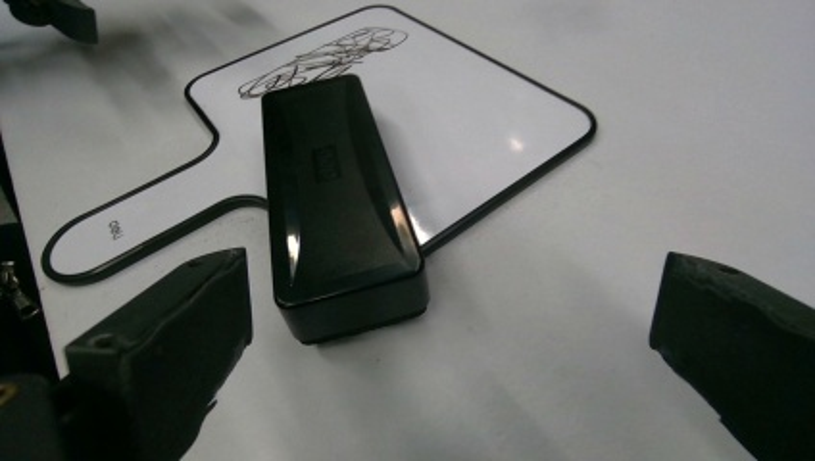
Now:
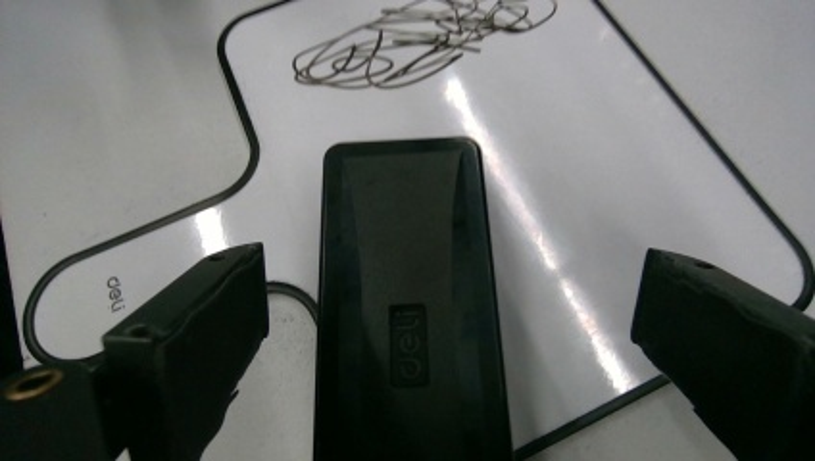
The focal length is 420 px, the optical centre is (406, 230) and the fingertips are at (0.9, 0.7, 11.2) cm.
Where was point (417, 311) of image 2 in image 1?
[330, 149]
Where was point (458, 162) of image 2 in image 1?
[345, 85]
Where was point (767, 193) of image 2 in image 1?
[559, 91]
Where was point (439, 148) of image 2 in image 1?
[332, 81]
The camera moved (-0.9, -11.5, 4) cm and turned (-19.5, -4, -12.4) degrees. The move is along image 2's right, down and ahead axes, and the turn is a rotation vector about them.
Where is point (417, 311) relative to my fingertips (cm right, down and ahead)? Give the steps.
Same point in image 1: (330, 149)
Lens distortion: small
Corrected for the turn = (330, 149) rotated by (19.5, 4, 12.4) degrees = (390, -28)
Parallax in y = -28 - 311 = -339 px
Pixels from centre = -28 - 230 = -258 px
Depth = (focal length * move down - pixels from centre * move ahead) / parallax = (420 * (-11.5) - (-258) * 4) / (-339) = (-4830 - (-1032)) / (-339) = -3798 / (-339) = 11.2 cm
Right of the camera = (x - centre x) * depth / focal length = (417 - 406) * 11.2 / 420 = 0.3 cm
Down from the camera = (y - centre y) * depth / focal length = (311 - 230) * 11.2 / 420 = 2.2 cm
From the fingertips = (right, down, depth) - fingertips = (0.3, 2.2, 11.2) - (0.9, 0.7, 11.2) = (-0.6, 1.5, 0.0) cm
Between the fingers? maybe
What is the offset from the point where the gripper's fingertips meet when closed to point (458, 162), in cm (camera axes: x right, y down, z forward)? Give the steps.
Same point in image 1: (345, 85)
Lens distortion: small
Corrected for the turn = (345, 85) rotated by (19.5, 4, 12.4) degrees = (422, -111)
Parallax in y = -111 - 162 = -273 px
Pixels from centre = -111 - 230 = -341 px
Depth = (focal length * move down - pixels from centre * move ahead) / parallax = (420 * (-11.5) - (-341) * 4) / (-273) = (-4830 - (-1364)) / (-273) = -3466 / (-273) = 12.7 cm
Right of the camera = (x - centre x) * depth / focal length = (458 - 406) * 12.7 / 420 = 1.6 cm
Down from the camera = (y - centre y) * depth / focal length = (162 - 230) * 12.7 / 420 = -2.1 cm
From the fingertips = (right, down, depth) - fingertips = (1.6, -2.1, 12.7) - (0.9, 0.7, 11.2) = (0.7, -2.8, 1.5) cm
Between the fingers? no
